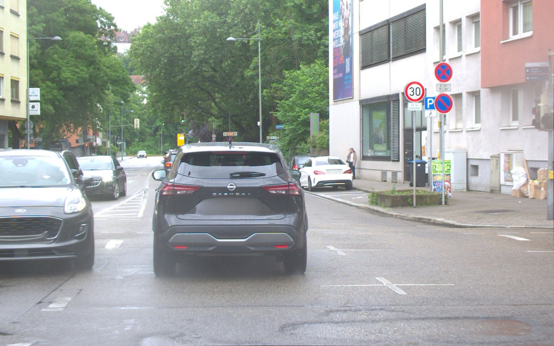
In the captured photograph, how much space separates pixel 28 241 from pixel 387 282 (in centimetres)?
424

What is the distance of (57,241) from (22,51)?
180 ft

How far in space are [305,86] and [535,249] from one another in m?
53.1

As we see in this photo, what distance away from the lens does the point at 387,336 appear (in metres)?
8.08

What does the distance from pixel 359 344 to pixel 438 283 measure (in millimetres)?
3531

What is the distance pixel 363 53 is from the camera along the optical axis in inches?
2027

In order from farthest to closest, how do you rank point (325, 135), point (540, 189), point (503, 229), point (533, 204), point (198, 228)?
point (325, 135)
point (540, 189)
point (533, 204)
point (503, 229)
point (198, 228)

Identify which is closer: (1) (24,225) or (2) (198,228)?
(2) (198,228)

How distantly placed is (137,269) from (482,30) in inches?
1031

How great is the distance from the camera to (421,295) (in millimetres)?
10095

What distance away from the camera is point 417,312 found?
29.9ft

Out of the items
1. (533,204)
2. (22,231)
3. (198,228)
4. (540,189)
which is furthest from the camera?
(540,189)

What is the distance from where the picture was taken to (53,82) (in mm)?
78150

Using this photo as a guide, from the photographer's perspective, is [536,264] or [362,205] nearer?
[536,264]

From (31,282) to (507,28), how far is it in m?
24.2

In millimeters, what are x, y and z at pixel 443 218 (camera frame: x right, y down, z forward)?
(4115, 1202, 24147)

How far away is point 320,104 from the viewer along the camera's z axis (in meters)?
67.5

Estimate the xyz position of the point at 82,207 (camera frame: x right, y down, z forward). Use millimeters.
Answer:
(-2398, 474, 12304)

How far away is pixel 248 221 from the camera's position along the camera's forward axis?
35.1ft

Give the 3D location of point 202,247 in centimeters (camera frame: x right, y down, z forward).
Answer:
(-79, 84, 1071)

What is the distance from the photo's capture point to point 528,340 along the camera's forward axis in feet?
25.6

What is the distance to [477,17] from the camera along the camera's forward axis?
118 ft
